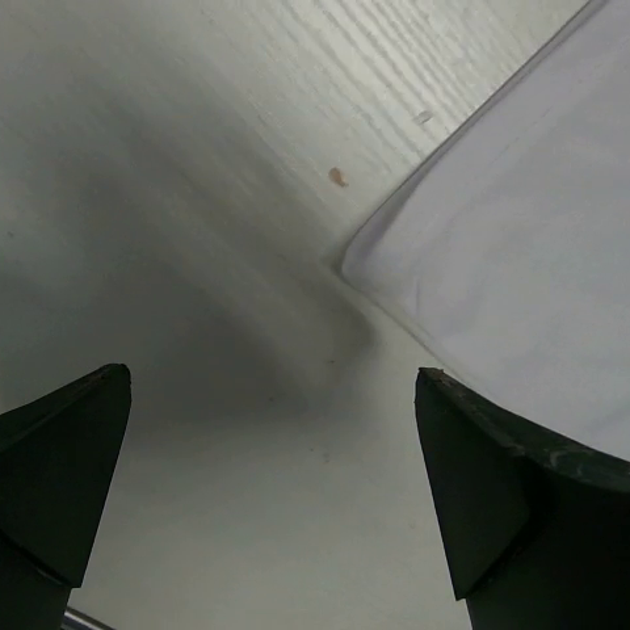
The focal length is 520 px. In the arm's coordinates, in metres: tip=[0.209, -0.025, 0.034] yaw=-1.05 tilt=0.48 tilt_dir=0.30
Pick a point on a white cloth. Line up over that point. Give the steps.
White cloth: at (547, 259)
Spot straight below the gripper: (264, 341)
Error right in the picture: about 0.091 m
Error up in the picture: about 0.026 m
Picture right, in the arm's axes = (cos(yaw), sin(yaw)) = (cos(-1.05), sin(-1.05)) = (0.498, -0.867)
Picture up, in the arm's axes = (-sin(yaw), cos(yaw)) = (0.867, 0.498)
Move = error right * picture right + error up * picture up = 0.091 * (0.498, -0.867) + 0.026 * (0.867, 0.498) = (0.068, -0.066) m
Goal = tip + move = (0.209, -0.025) + (0.068, -0.066) = (0.277, -0.091) m
Distance to move = sqrt(0.068^2 + (-0.066)^2) = 0.095 m
Lined up to begin with (within 0.02 m)? 0.095 >= 0.02, so no
